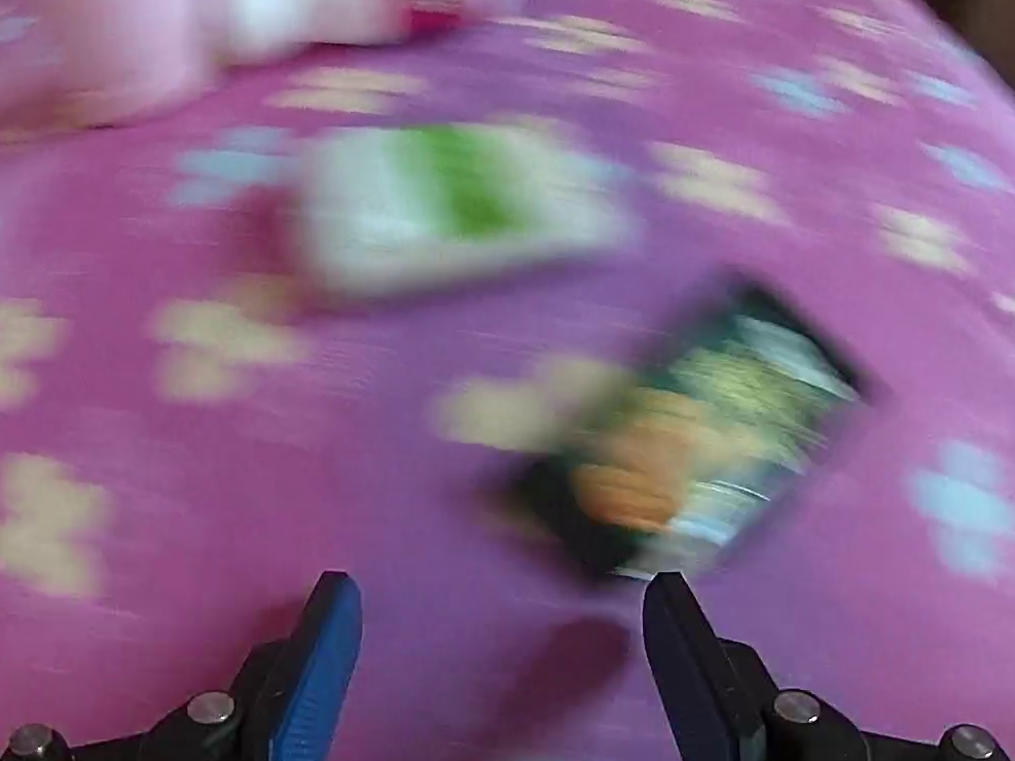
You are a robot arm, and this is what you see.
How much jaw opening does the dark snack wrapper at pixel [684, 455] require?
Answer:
roughly 4.6 centimetres
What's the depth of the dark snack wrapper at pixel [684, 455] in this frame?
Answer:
roughly 14.5 centimetres
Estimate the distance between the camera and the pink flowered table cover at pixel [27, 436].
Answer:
roughly 13.9 centimetres
